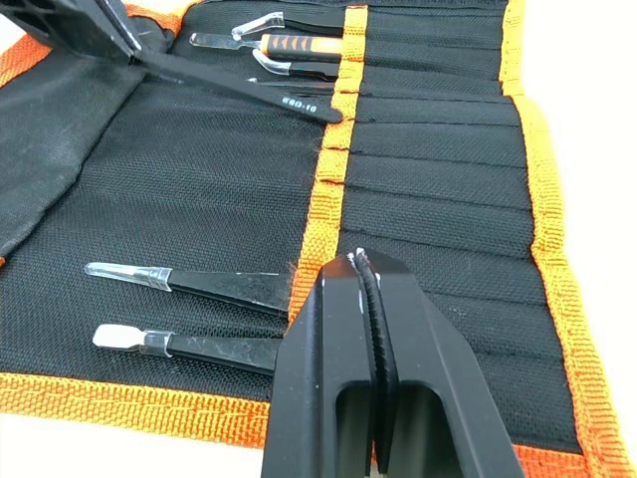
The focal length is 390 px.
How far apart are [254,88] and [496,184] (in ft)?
0.327

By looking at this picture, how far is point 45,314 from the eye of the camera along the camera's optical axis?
10.4 centimetres

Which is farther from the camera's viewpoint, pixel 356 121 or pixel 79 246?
pixel 356 121

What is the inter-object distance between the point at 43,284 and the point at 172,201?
0.043m

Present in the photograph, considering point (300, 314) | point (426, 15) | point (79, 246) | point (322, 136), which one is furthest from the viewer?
point (426, 15)

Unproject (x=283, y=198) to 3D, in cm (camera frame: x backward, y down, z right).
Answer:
(-12.9, -1.3, -1.2)

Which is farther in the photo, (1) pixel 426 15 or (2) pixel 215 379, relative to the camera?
(1) pixel 426 15

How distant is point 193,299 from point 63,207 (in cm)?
6.4

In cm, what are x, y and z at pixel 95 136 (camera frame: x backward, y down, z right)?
(-14.3, -3.7, -8.3)

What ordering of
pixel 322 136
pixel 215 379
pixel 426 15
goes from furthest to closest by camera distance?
pixel 426 15 → pixel 322 136 → pixel 215 379

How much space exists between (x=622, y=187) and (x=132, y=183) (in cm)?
16.1

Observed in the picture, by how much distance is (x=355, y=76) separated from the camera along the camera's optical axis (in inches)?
6.38

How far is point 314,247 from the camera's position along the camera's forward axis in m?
0.116

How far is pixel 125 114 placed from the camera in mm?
152

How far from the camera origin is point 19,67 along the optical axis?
170mm

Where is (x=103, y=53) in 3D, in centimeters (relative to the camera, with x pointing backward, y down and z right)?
(-16.1, -7.7, -9.0)

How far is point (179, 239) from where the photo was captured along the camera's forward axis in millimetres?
121

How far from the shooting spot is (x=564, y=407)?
88 millimetres

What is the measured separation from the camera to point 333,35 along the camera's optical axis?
7.34 inches

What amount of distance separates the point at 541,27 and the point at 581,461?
18.4 cm

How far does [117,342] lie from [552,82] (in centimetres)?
18.4

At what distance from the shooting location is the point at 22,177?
0.133 m

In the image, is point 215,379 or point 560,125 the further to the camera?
point 560,125
